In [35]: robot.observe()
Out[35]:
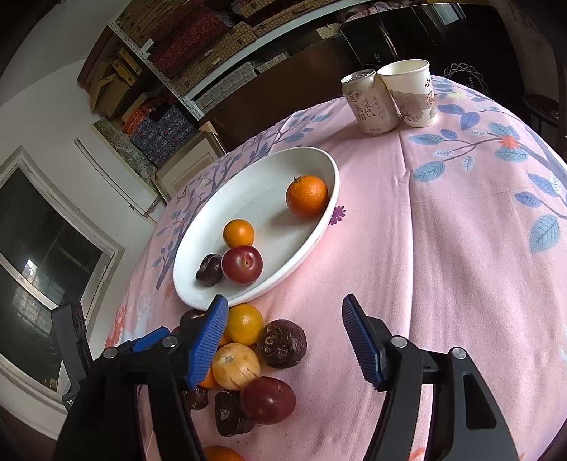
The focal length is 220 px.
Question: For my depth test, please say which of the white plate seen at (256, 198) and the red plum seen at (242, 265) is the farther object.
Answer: the white plate

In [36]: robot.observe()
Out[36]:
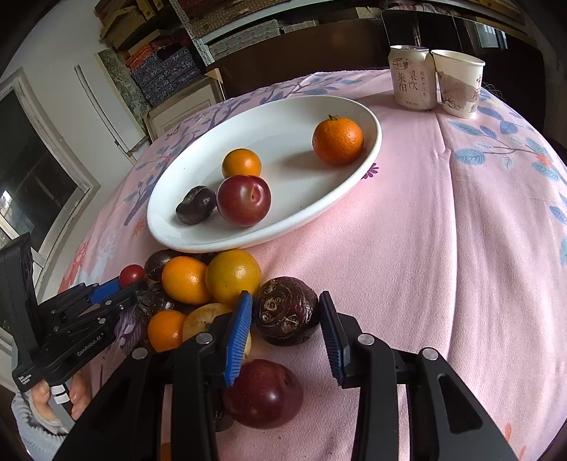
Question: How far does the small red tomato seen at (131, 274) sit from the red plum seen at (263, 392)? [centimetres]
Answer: 16.0 centimetres

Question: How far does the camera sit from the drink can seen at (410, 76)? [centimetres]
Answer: 19.2 centimetres

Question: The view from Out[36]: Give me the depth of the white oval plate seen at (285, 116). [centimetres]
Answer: 28.1 centimetres

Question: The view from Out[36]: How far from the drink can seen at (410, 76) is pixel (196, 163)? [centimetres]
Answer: 30.9 centimetres

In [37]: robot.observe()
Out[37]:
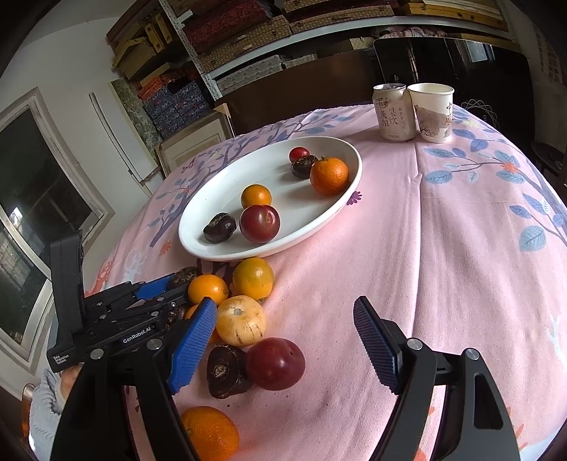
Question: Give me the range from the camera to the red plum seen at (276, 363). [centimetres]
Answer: 11.8 centimetres

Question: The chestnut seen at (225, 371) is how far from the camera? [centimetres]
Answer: 13.5 centimetres

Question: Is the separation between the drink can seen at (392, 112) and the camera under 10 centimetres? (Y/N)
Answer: N

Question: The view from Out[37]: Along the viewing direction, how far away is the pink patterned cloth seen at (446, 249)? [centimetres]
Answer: 14.9 centimetres

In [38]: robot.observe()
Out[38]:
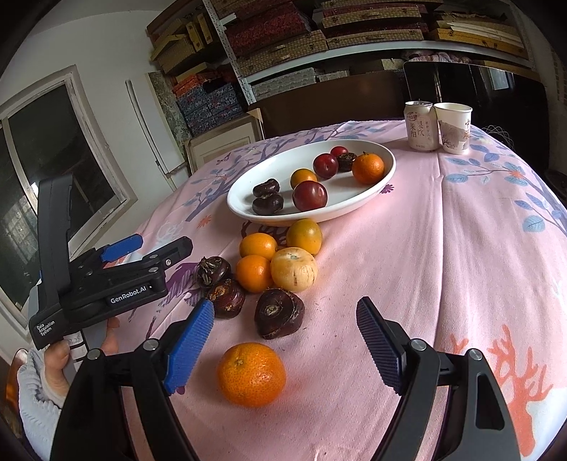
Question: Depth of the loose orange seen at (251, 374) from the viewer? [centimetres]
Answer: 10.9 centimetres

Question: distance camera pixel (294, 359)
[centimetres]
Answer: 14.2 centimetres

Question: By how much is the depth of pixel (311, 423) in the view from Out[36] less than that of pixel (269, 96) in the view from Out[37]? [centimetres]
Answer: 95.8 centimetres

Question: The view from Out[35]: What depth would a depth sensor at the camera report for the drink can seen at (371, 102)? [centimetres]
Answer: 24.2 centimetres

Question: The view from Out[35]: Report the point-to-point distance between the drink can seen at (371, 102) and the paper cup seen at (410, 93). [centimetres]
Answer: 5.8 centimetres

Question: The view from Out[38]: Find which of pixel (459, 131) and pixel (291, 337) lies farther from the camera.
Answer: pixel (459, 131)

